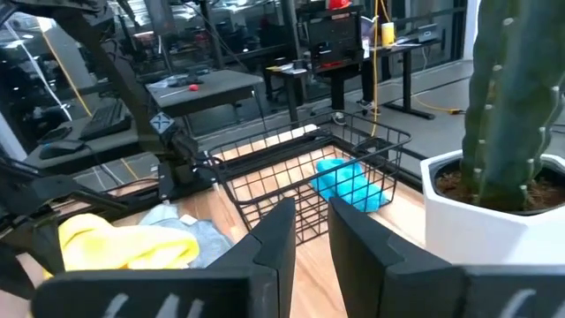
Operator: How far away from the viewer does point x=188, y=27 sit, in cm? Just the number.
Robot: 294.7
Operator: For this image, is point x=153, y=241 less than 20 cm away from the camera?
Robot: nope
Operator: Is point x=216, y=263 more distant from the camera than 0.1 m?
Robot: nope
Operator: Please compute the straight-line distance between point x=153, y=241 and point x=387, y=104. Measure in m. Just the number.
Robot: 3.533
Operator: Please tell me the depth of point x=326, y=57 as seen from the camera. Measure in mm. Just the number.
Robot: 2364
